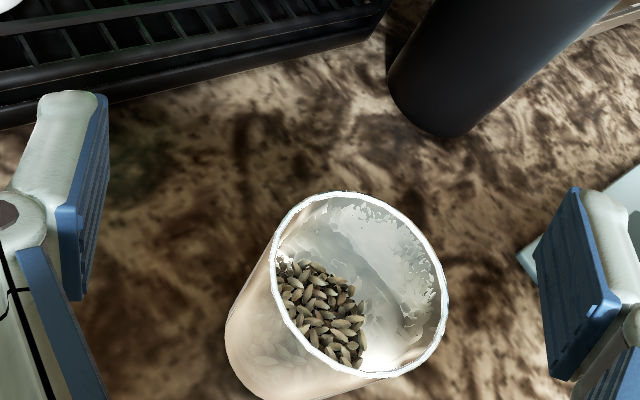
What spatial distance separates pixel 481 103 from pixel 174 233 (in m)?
0.201

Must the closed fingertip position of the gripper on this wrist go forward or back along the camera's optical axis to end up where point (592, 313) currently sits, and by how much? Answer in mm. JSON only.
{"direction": "back", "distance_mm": 29}

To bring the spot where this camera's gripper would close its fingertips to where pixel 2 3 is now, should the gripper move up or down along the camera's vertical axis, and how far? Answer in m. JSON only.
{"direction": "up", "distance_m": 0.081}

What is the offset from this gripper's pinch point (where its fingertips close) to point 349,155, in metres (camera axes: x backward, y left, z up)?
(-0.201, -0.014, 0.025)

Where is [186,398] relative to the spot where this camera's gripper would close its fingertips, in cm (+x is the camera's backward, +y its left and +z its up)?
(-9.7, 5.9, -8.4)

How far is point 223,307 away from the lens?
0.250 metres

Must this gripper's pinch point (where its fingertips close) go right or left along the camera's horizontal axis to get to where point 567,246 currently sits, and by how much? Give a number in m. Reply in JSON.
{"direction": "right", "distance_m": 0.051}

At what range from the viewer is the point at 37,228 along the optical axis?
8.1 cm

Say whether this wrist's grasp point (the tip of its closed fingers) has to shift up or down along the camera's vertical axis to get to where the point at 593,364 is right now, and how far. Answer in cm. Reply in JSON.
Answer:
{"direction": "down", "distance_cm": 3.2}

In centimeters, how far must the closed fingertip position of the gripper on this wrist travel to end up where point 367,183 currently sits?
19.7

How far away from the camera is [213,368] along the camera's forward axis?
23.5cm

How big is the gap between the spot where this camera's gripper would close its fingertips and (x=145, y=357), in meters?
0.142

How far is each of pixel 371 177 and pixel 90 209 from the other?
239 millimetres

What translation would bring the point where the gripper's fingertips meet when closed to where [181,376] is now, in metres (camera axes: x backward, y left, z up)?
(-0.101, 0.062, -0.076)

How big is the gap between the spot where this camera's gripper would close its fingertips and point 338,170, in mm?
192

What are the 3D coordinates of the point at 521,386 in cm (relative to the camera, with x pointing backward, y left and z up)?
(-29.5, -10.9, -10.1)

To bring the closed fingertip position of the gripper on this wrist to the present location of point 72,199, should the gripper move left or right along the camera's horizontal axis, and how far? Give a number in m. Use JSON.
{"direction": "left", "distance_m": 0.045}

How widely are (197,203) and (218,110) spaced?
0.062 metres

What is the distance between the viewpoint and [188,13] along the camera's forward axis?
32.8 centimetres

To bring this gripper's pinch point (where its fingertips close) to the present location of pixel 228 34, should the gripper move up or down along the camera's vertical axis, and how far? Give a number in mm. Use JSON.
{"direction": "up", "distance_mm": 86}
